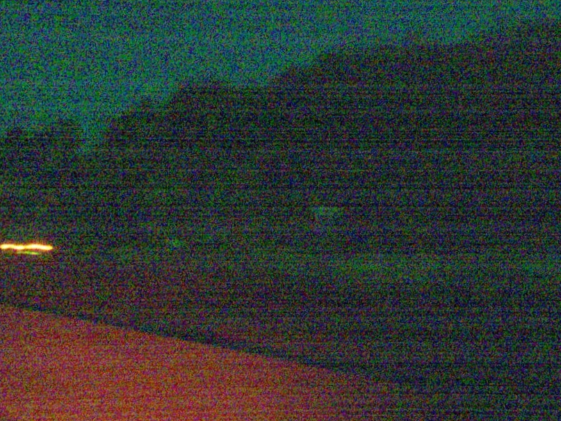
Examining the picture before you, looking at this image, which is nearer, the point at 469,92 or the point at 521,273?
the point at 521,273

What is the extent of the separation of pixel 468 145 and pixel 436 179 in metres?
3.07

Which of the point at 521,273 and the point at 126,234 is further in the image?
the point at 126,234

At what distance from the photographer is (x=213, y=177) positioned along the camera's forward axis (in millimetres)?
54138

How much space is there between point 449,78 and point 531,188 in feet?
34.4

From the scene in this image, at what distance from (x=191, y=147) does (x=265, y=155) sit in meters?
14.1

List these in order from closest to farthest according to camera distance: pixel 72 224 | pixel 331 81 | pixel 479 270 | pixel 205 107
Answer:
pixel 479 270, pixel 331 81, pixel 205 107, pixel 72 224

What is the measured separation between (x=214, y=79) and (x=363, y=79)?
67.4 ft

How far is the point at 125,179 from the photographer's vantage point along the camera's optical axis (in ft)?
221

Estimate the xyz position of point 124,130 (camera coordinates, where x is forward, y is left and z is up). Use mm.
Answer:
(77245, 15889, 8181)

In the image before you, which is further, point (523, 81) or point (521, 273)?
point (523, 81)

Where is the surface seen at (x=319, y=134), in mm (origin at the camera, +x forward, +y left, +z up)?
(48286, -2768, 5071)

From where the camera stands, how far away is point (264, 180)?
48203 mm

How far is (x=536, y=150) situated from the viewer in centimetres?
2945

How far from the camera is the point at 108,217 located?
58180 mm

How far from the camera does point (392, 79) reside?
4069 cm

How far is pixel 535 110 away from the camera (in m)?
37.0

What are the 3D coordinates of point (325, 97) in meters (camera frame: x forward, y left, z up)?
(52.06, -3.47, 8.18)

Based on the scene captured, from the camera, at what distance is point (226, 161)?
55.5 m

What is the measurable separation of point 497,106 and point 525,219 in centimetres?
1001

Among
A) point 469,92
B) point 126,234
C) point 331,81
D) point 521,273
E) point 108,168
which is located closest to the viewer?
point 521,273

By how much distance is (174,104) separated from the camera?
63528 millimetres

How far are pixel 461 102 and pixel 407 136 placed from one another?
390 centimetres
